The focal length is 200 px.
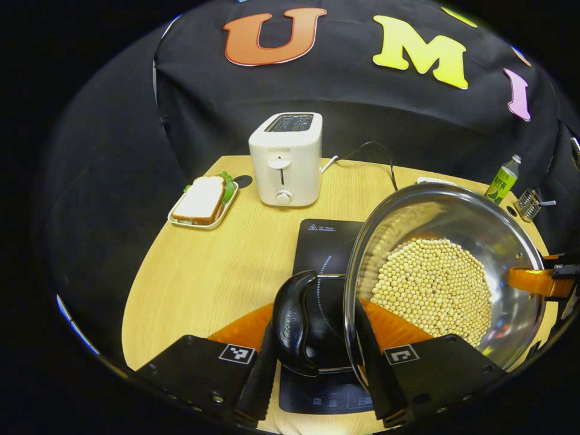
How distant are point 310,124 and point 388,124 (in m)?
0.297

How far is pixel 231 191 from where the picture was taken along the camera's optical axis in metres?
0.394

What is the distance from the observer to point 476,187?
0.394 m

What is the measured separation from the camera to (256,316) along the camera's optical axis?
11.5cm

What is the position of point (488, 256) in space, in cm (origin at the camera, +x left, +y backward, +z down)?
(-26.9, -15.4, 6.3)

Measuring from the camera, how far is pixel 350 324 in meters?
0.096

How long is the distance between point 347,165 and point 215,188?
342mm

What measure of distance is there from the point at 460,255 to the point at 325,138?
1.636 ft

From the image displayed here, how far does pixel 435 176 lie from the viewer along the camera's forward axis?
436 millimetres

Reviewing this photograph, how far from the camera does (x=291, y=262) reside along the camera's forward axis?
0.959ft

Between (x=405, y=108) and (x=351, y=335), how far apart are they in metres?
0.618

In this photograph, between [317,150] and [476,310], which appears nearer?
[476,310]

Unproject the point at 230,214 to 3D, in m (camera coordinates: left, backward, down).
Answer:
(0.121, -0.378, -0.006)

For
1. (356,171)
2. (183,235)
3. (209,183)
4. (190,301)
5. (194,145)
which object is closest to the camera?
(190,301)

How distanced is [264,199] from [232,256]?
14.1 cm

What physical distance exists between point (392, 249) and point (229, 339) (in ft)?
0.619

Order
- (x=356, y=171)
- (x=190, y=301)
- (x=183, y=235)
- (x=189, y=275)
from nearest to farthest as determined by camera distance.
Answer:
(x=190, y=301) < (x=189, y=275) < (x=183, y=235) < (x=356, y=171)

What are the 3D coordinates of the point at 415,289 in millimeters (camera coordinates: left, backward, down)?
(-128, -158, 87)

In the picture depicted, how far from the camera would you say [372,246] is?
171 millimetres

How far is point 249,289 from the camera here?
0.864 ft

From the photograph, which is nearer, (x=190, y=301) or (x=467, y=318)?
(x=467, y=318)

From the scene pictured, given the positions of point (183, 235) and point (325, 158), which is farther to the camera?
point (325, 158)

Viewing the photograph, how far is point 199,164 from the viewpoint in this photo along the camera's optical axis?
65.4cm
